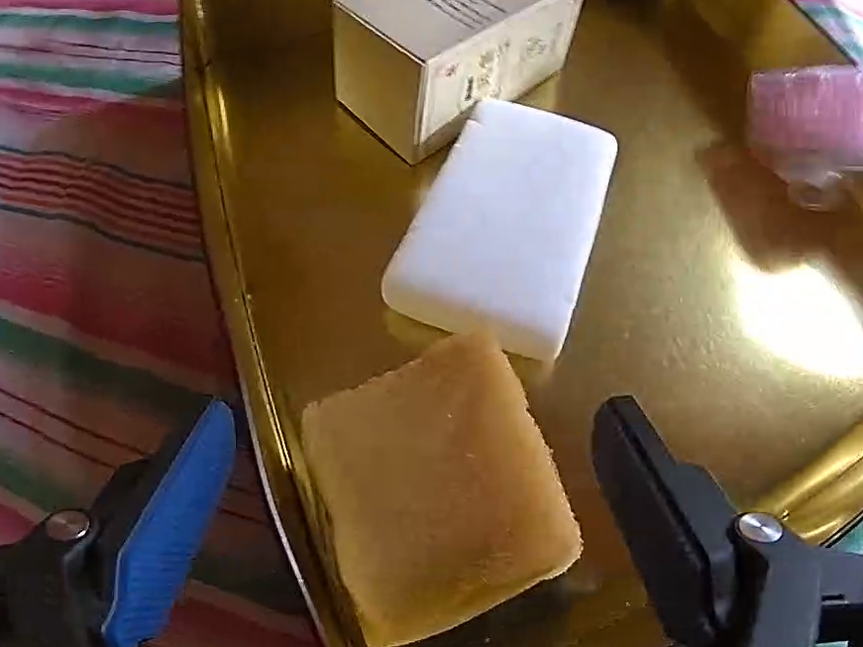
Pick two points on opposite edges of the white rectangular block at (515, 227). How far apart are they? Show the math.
Actual size ~ 5.8 cm
Edge pixels: (424, 194), (590, 254)
Size in pixels = sqrt((590 - 424)**2 + (254 - 194)**2) = 177 px
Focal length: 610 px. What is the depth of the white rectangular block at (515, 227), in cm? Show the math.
Distance from the camera = focal length * actual size / size in pixels = 610 * 5.8 / 177 = 20.0 cm
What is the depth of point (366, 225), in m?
0.22
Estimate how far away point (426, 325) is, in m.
0.20
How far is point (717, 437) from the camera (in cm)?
17.7
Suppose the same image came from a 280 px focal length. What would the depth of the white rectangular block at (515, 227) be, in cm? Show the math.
Distance from the camera = focal length * actual size / size in pixels = 280 * 5.8 / 177 = 9.2 cm
